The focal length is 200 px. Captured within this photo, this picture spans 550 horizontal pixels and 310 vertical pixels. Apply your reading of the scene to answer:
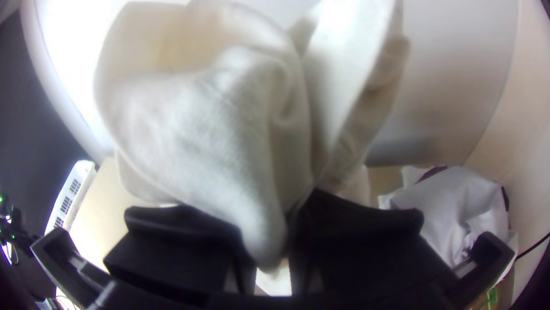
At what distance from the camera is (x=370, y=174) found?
405mm

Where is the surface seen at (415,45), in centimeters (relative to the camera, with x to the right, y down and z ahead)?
(27.6, -17.2, 28.9)

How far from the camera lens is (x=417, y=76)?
1.093ft

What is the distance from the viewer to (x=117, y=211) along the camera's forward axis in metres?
0.417

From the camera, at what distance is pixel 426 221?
201 mm

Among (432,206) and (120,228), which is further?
(120,228)

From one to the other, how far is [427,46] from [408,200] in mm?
301

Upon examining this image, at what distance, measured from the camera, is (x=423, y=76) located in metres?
0.330

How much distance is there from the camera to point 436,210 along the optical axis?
197 millimetres

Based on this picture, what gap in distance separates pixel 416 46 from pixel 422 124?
223 millimetres

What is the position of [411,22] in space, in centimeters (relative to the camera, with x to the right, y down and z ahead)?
(25.4, -20.4, 26.1)

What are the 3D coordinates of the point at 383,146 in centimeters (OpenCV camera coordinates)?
(29.5, 3.9, 48.0)

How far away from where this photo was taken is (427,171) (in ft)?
1.054

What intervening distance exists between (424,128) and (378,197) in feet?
0.805

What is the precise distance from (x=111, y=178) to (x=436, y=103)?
1045 millimetres

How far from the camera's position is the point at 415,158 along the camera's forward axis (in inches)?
19.65

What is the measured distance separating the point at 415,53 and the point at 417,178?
0.256 m

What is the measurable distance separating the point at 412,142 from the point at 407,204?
0.947 ft

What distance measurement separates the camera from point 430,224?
0.632ft
